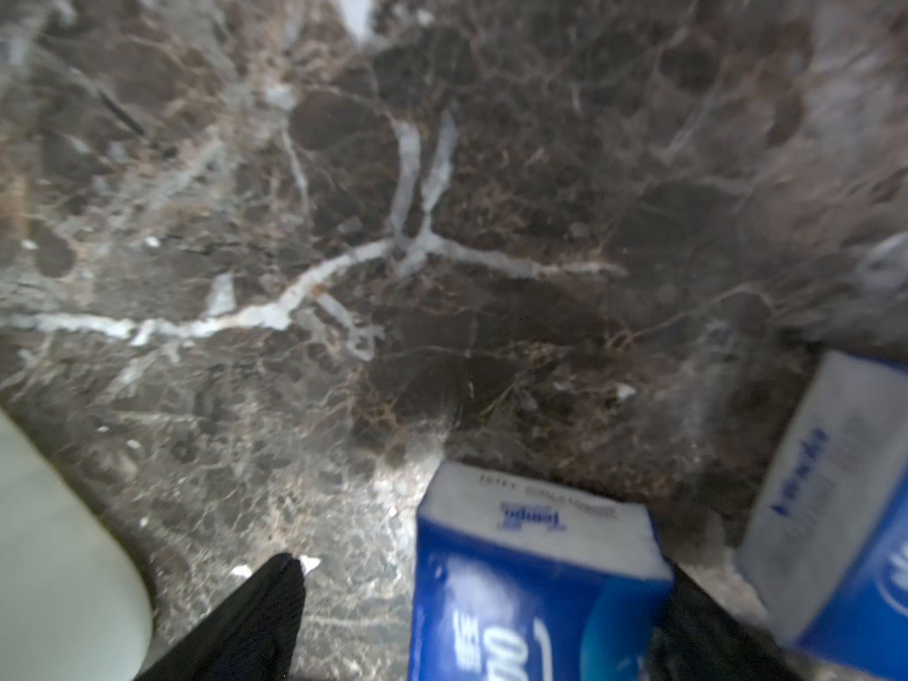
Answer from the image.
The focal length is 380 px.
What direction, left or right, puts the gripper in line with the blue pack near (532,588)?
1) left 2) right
2) right
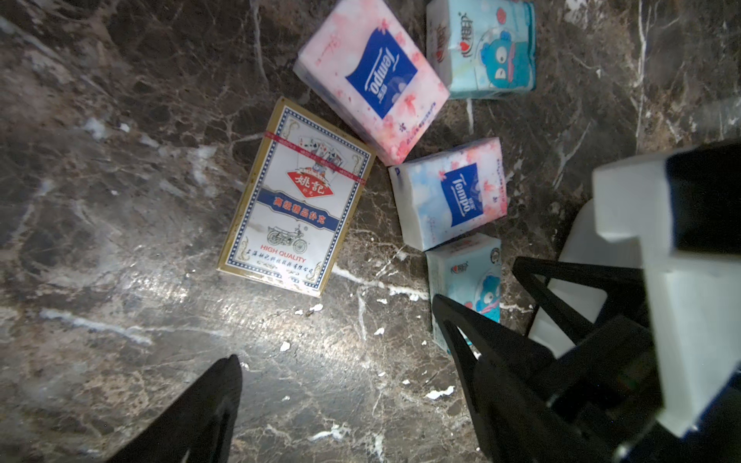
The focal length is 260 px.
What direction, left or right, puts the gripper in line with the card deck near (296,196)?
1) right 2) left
2) left
